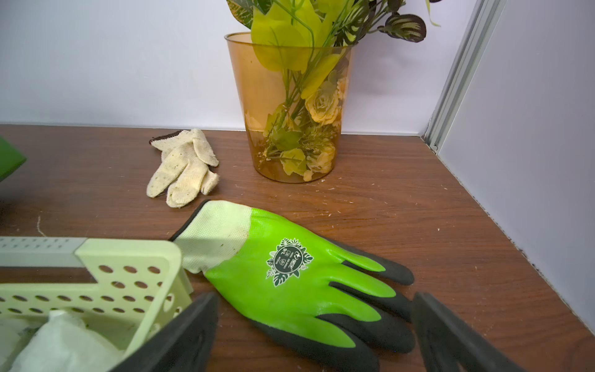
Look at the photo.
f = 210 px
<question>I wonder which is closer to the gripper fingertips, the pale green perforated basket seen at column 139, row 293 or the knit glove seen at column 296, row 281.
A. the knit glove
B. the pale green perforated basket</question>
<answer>A. the knit glove</answer>
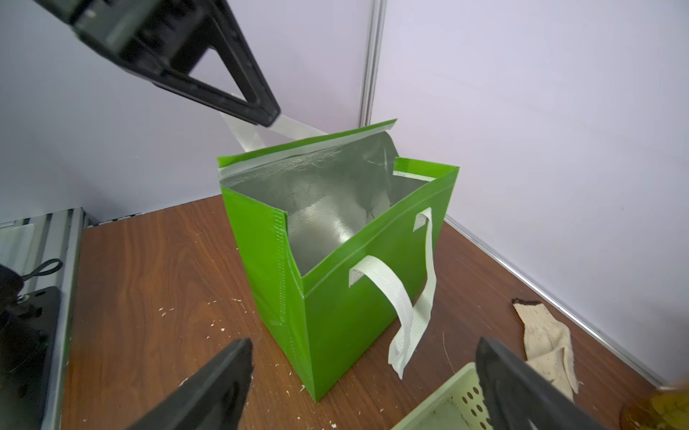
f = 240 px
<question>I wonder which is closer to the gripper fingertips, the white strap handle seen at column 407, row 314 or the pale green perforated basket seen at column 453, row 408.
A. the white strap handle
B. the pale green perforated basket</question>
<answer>A. the white strap handle</answer>
